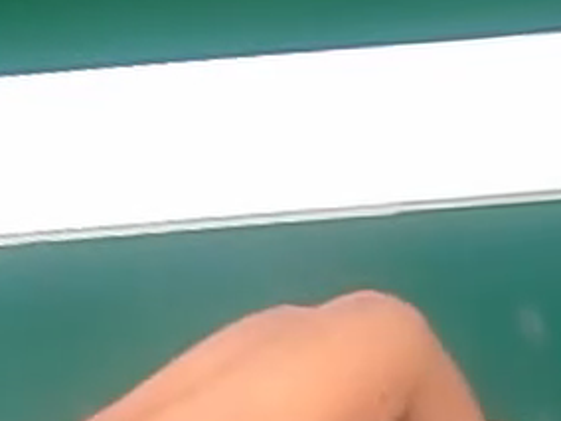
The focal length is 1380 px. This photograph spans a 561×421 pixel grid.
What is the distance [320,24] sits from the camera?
1.263 metres

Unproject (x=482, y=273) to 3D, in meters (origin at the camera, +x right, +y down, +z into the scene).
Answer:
(0.040, 0.012, 0.271)

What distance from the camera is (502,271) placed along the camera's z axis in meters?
0.271

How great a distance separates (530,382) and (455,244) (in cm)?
3.1

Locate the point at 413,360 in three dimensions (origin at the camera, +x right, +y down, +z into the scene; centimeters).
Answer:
(2.0, 2.3, 20.7)

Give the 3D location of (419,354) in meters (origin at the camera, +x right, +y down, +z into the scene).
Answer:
(0.021, 0.022, 0.208)

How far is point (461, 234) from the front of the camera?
0.272m

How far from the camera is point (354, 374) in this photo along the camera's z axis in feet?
0.644

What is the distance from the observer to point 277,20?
4.207 feet

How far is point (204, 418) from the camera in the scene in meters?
0.184

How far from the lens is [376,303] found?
20.9cm

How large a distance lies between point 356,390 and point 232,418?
2.1 centimetres

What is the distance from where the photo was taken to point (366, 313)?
206 millimetres

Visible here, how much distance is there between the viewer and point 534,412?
0.256 m
